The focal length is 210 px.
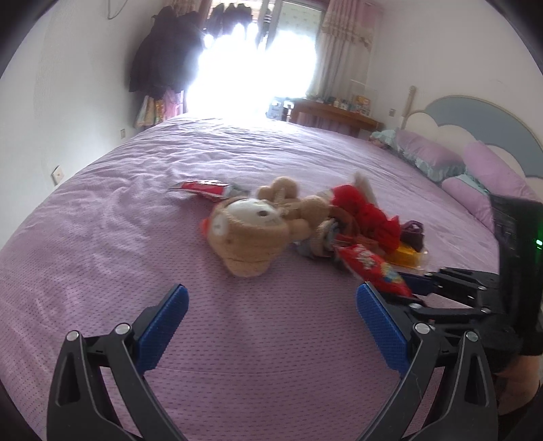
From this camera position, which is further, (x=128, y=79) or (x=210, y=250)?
(x=128, y=79)

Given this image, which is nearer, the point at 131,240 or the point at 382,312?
the point at 382,312

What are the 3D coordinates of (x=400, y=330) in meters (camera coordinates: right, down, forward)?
(0.050, 0.041, 0.063)

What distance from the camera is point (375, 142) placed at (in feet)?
4.589

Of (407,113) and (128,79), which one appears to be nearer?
(128,79)

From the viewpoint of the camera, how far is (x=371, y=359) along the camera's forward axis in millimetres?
138

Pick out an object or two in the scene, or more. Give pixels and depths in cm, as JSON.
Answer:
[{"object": "purple bedspread", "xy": [169, 244], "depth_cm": 20.4}, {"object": "wooden desk", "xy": [332, 111], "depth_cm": 188.6}]

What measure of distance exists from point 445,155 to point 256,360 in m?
1.413

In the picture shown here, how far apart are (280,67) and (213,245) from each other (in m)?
2.614

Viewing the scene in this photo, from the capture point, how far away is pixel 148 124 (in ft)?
5.258

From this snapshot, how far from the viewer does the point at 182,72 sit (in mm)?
1450

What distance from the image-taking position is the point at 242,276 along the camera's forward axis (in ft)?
0.632

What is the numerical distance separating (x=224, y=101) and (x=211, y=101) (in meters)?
0.156

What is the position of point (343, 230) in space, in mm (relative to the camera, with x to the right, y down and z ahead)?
(80, 4, 229)

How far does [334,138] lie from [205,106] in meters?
1.842

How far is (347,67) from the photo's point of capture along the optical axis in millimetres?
1850

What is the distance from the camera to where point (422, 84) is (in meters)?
1.213

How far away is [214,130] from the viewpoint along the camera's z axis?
723 mm
